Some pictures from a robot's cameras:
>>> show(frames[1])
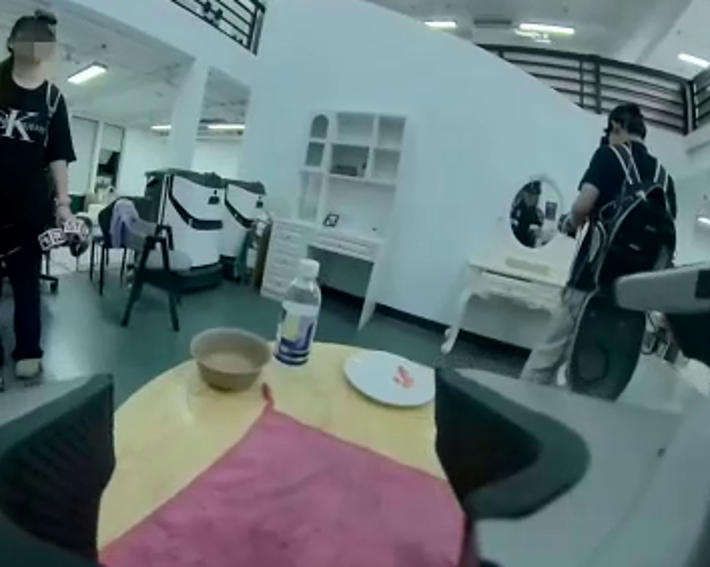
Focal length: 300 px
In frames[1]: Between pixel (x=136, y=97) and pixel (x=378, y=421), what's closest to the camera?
Pixel (x=378, y=421).
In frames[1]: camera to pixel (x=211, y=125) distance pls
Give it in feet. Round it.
~13 feet.
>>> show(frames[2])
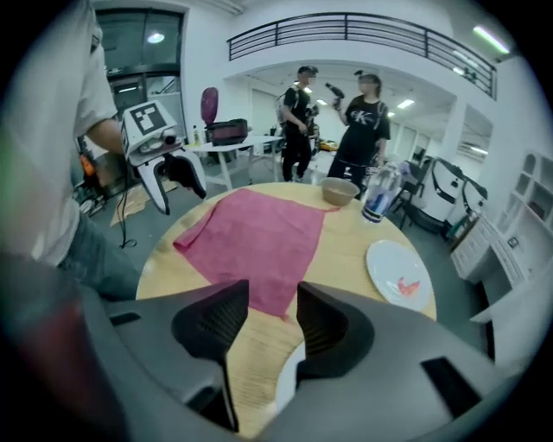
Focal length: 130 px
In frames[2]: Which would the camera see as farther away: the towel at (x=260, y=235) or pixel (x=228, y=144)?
Pixel (x=228, y=144).
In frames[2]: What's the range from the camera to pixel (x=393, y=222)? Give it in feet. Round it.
~5 feet.
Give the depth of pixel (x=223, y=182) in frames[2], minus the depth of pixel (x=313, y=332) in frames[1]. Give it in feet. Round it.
2 feet.
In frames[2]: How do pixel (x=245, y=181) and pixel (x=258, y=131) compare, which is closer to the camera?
Pixel (x=245, y=181).
